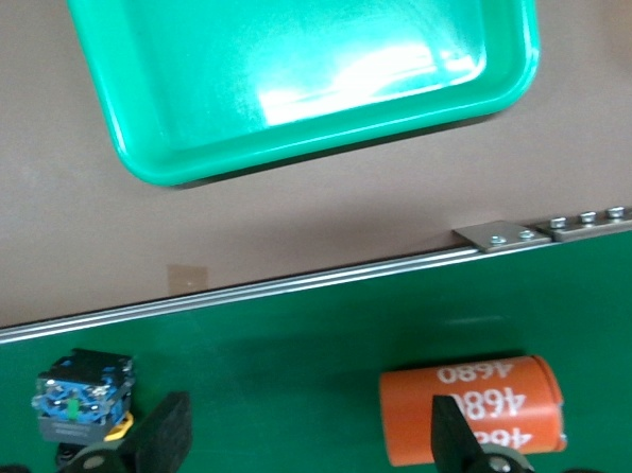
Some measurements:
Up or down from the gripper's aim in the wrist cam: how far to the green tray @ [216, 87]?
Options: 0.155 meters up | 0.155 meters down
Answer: 0.155 meters up
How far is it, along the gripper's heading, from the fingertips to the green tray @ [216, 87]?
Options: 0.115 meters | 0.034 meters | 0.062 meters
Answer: 0.115 meters
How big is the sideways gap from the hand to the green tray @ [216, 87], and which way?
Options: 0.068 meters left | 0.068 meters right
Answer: 0.068 meters left
